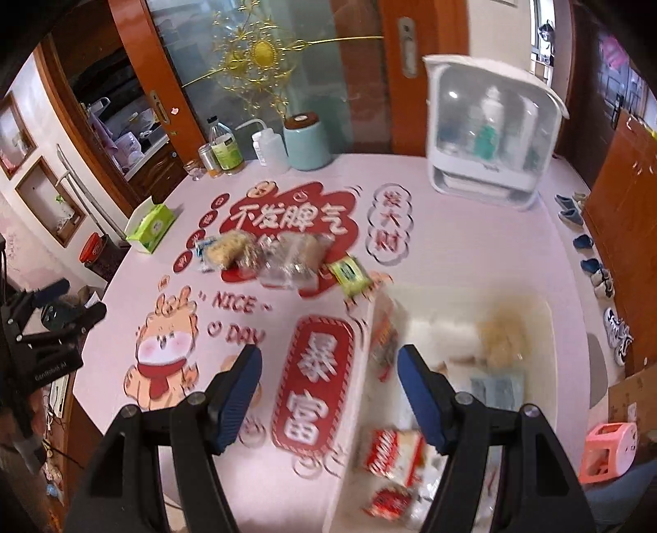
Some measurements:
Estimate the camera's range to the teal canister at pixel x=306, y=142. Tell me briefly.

20.3 in or so.

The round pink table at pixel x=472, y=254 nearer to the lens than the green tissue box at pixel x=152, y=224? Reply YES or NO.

YES

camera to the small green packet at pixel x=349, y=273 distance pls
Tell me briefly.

Looks like 15.2 in.

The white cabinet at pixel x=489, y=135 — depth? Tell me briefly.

The depth is 13.2 in.

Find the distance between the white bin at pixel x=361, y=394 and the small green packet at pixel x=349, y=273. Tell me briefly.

Around 7.8 in, point to point.

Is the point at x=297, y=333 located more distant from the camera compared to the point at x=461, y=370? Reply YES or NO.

YES

